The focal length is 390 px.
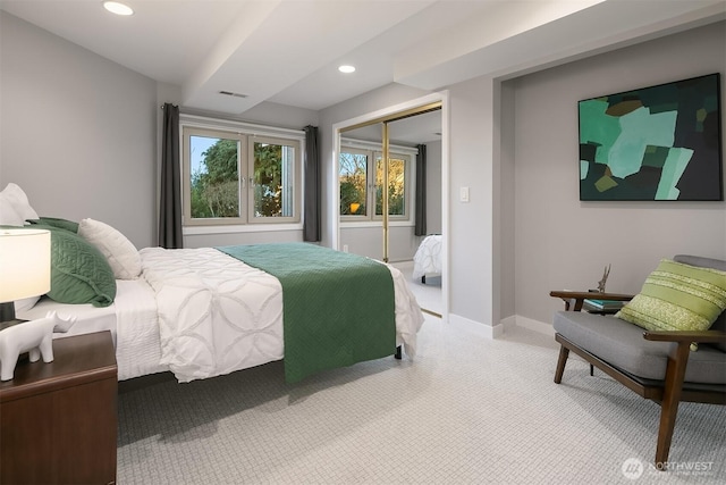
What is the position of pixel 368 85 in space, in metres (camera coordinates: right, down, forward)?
(0.06, -1.75, 4.38)

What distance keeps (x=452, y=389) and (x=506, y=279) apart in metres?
1.47

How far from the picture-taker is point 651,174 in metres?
2.70

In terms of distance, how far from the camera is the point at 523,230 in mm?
3570

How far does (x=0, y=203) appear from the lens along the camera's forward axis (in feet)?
6.17

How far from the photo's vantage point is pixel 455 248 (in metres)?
3.71

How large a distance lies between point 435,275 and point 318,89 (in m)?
2.51

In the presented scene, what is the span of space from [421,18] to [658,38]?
1.60 metres

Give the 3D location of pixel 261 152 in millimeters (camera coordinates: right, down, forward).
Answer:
(-1330, -1174, 5121)

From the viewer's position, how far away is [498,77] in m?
3.29

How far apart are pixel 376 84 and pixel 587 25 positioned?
243 cm

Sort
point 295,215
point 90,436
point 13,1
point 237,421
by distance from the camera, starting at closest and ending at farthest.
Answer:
point 90,436 → point 237,421 → point 13,1 → point 295,215

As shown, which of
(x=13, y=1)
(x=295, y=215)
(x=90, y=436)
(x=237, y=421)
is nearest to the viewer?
(x=90, y=436)

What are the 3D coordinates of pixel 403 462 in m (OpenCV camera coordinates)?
(0.18, 0.98, 1.75)

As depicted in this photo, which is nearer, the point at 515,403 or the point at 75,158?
the point at 515,403

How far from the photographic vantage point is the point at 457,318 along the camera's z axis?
3.72 metres

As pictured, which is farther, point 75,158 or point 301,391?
point 75,158

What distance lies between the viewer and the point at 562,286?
3326 mm

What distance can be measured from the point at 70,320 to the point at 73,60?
2.91 metres

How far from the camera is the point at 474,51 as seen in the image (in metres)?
2.70

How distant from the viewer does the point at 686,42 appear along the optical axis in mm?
2543

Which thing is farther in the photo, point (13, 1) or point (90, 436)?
point (13, 1)

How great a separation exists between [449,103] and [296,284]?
2410 mm
